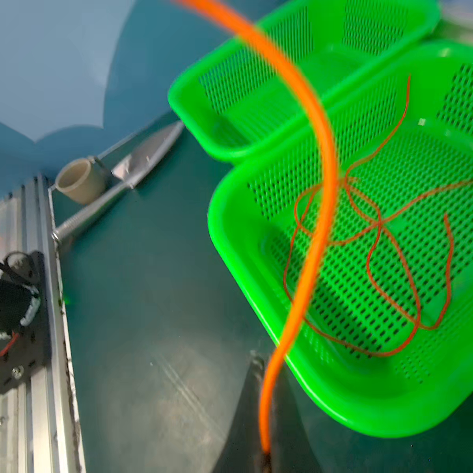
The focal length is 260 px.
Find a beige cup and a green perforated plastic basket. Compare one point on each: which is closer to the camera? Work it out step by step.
Beige cup: pixel (81, 181), depth ≈ 46.4 cm
Green perforated plastic basket: pixel (230, 99), depth ≈ 51.9 cm
Comparison: 46.4 < 51.9
Closer to the camera: beige cup
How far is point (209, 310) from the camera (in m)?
0.34
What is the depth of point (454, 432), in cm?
23.1
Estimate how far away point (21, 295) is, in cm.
38.2
